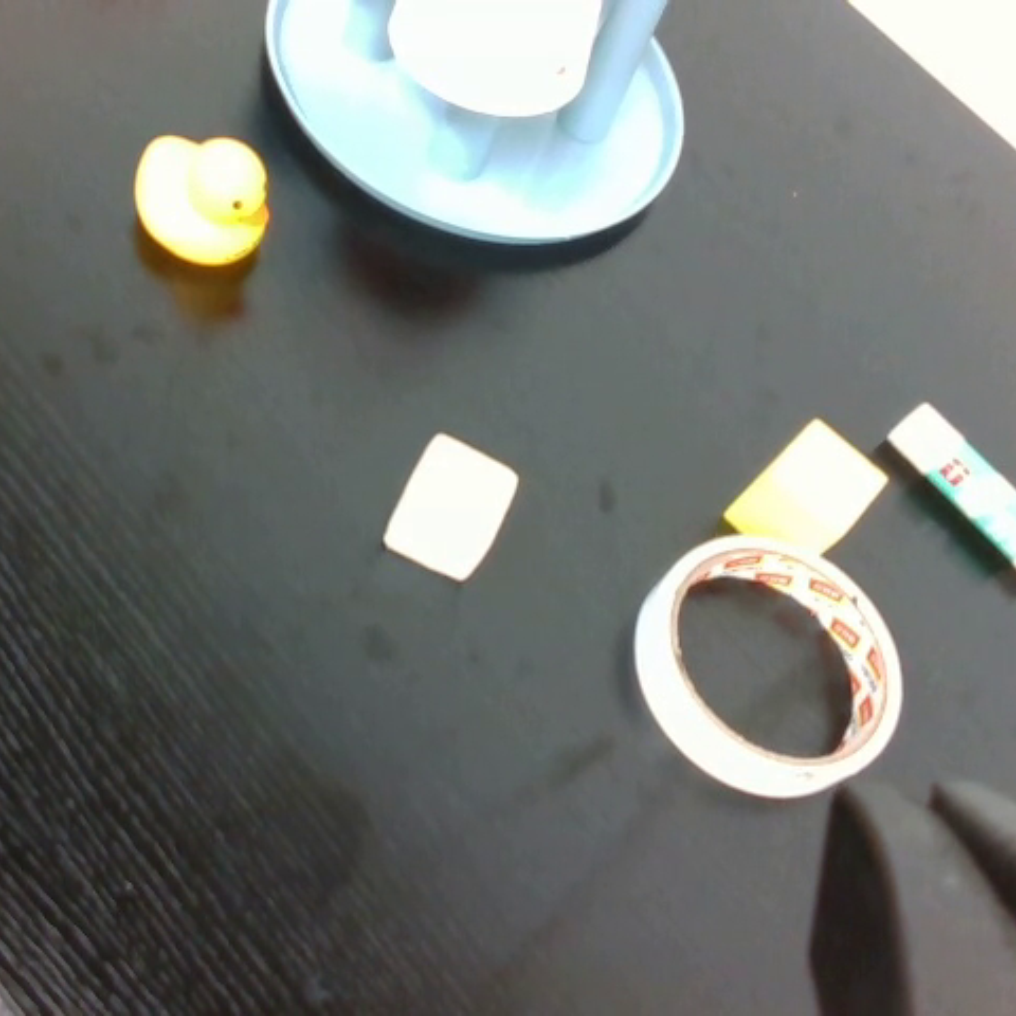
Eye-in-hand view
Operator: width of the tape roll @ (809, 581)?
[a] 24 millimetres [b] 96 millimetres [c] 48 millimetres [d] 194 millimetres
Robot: b
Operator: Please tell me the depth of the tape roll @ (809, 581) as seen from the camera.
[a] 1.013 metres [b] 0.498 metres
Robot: b
